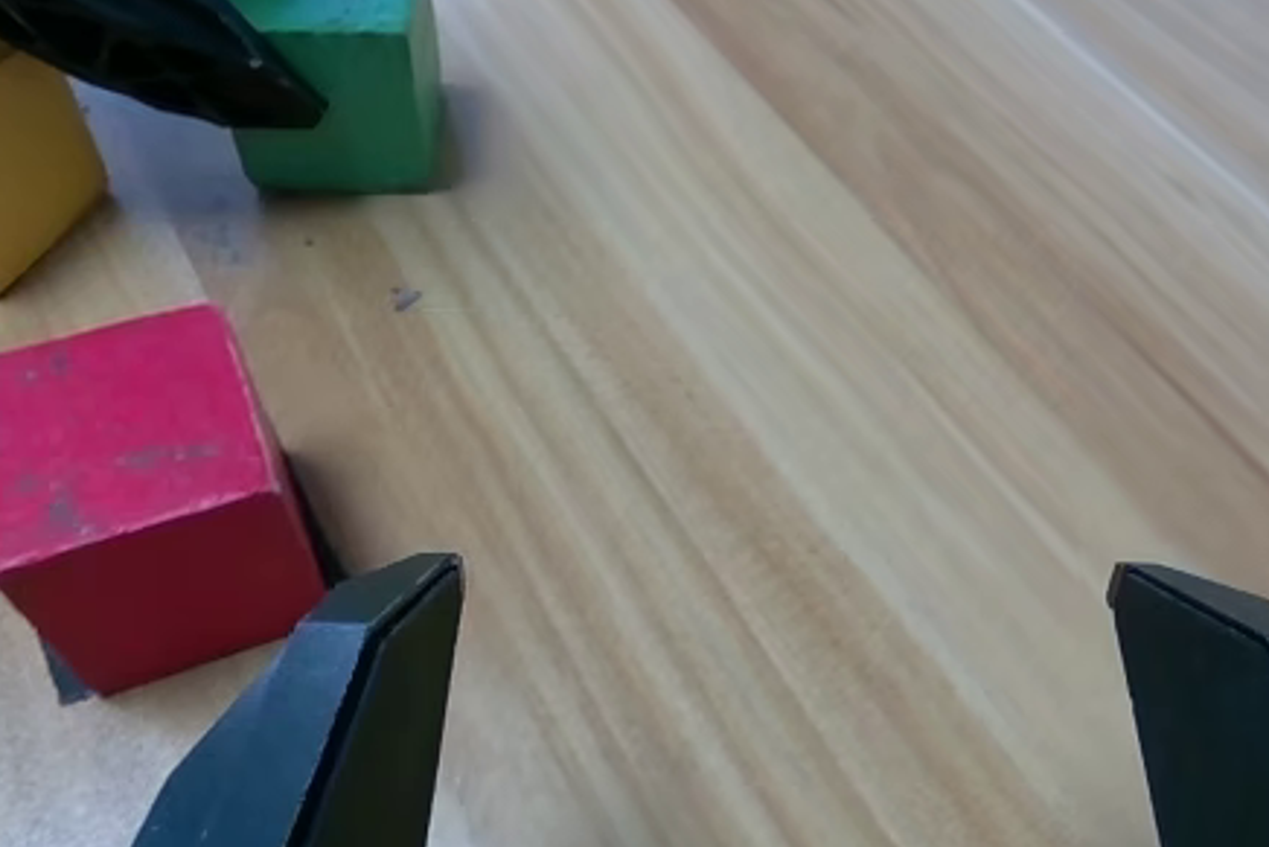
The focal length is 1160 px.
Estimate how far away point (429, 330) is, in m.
0.230
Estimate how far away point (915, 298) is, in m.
0.243
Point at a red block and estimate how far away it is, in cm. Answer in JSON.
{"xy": [129, 490], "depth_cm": 16.0}
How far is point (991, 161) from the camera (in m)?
0.269
